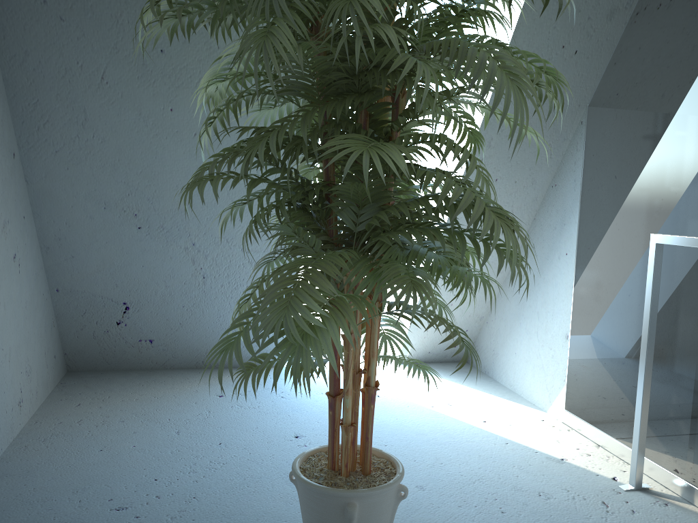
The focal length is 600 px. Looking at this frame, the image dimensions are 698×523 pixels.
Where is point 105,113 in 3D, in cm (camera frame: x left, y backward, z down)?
(89, -220, -54)

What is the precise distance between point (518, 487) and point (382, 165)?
4.28 ft

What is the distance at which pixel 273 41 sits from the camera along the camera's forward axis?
106 centimetres

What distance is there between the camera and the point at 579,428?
2.53 m

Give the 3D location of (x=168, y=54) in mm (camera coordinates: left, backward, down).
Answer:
(628, -2096, -717)

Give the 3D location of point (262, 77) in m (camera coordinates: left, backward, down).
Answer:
(0.32, -2.21, -0.67)

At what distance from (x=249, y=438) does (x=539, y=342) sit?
1.41 meters

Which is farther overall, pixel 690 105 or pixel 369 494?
pixel 690 105

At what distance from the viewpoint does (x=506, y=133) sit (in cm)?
255

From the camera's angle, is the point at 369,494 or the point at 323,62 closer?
the point at 323,62

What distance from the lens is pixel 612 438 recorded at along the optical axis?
2330 millimetres

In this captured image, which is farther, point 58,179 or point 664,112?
point 58,179

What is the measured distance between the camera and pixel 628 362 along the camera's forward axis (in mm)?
2256

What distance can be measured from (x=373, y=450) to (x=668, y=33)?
1722mm

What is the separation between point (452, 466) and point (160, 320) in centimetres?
160

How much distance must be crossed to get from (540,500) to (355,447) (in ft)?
2.57

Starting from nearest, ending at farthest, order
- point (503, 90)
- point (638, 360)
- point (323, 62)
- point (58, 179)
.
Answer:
point (503, 90)
point (323, 62)
point (638, 360)
point (58, 179)

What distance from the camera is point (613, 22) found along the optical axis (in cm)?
229

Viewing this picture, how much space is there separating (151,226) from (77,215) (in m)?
0.29

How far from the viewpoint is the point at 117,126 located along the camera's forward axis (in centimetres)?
225

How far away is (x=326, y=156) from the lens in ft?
4.35

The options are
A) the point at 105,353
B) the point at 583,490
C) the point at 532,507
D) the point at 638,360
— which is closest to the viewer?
the point at 532,507

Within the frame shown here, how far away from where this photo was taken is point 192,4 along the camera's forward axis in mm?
1254
